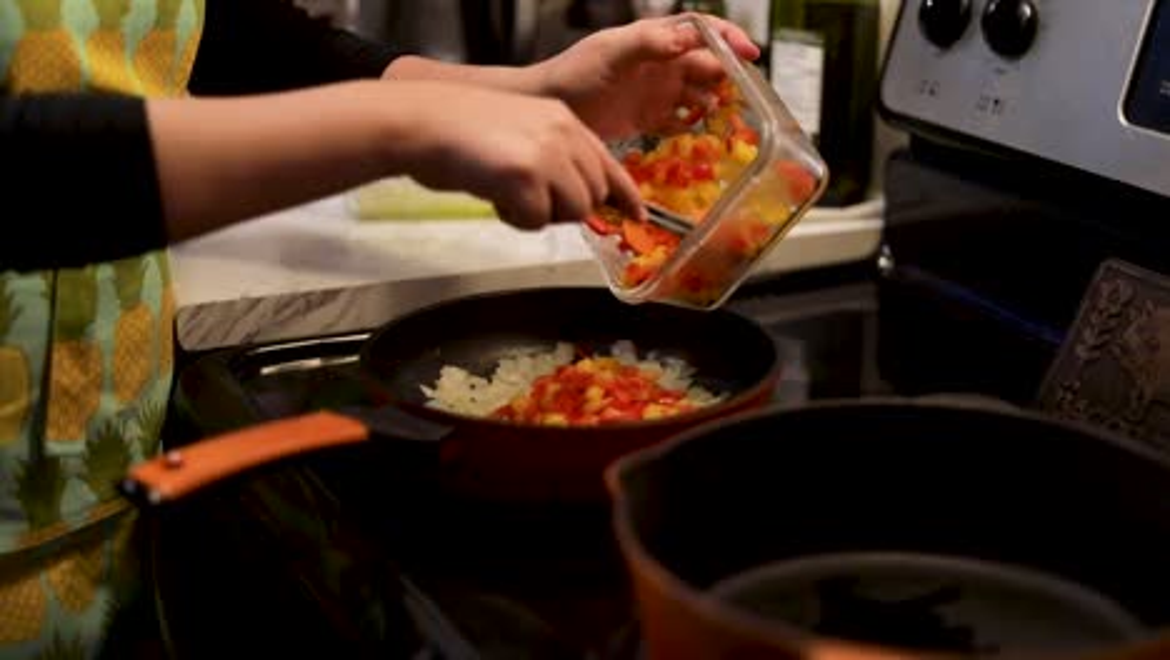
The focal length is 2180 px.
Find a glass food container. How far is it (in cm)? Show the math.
Pixel: (711, 193)
Endpoints: (633, 301), (776, 96)
Span in pixels = √((776 - 633)² + (301 - 96)²) = 250 px
Physical span ≈ 15.6 cm
Depth = focal length × physical span / span in pixels = 2180 × 15.6 / 250 = 136.0 cm
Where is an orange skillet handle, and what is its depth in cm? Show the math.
Pixel: (238, 453)
Endpoints: (123, 488), (361, 423)
Span in pixels = √((361 - 123)² + (488 - 423)²) = 247 px
Physical span ≈ 12.9 cm
Depth = focal length × physical span / span in pixels = 2180 × 12.9 / 247 = 113.9 cm
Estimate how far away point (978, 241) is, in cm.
154.7
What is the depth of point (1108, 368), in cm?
139.1
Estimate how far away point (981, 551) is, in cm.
117.0
